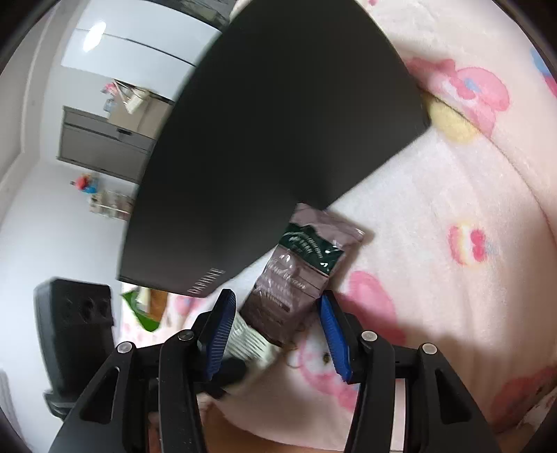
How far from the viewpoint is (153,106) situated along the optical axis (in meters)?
1.471

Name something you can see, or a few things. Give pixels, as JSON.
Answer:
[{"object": "brown packet", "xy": [296, 275]}]

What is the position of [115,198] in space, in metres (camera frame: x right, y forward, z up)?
(-2.050, 2.143, 0.506)

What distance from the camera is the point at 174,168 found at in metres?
0.076

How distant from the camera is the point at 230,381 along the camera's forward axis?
12.5cm

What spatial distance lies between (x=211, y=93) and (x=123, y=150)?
3.000 metres

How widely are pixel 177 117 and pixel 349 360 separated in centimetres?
10.3

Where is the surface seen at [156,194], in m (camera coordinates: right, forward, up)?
(-0.053, 0.083, 0.020)

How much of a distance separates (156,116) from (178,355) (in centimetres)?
222.1

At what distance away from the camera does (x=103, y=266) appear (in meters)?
1.810

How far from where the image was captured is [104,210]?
2023 millimetres

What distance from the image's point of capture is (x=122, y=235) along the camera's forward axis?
2.124m

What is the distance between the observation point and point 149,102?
1422mm

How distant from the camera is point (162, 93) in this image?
1.374m
